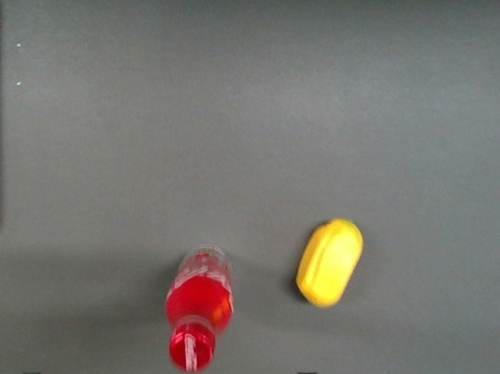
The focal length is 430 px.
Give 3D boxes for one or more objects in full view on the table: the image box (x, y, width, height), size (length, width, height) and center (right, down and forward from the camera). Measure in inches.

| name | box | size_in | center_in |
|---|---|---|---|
| red bottle | [166, 246, 67, 127] | [1.8, 1.6, 7.3] | [-1.5, 3.2, 13.1] |
| yellow plastic capsule | [296, 218, 67, 89] | [3.1, 1.7, 1.9] | [2.7, 2.6, 16.0] |

